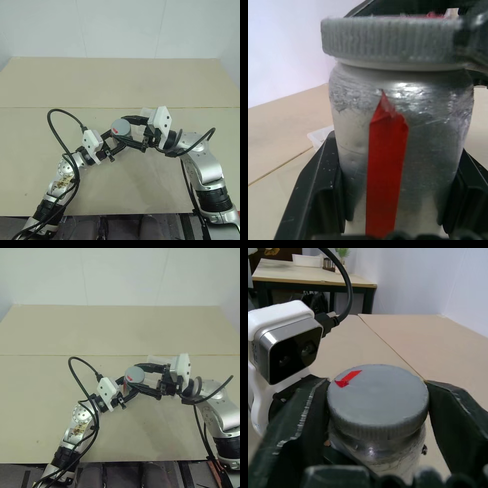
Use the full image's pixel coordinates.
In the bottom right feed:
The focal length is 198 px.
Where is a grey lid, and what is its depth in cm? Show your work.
Pixel: (377, 393)
Edge pixels: (328, 402), (427, 402)
Size in the image = 427 − 328 = 99 px
Physical size ≈ 4.2 cm
Depth = focal length × physical size ÷ size in the image = 198 × 4.2 ÷ 99 = 8.4 cm
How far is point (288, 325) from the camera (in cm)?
11.4
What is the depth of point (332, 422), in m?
0.085
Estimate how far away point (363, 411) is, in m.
0.079
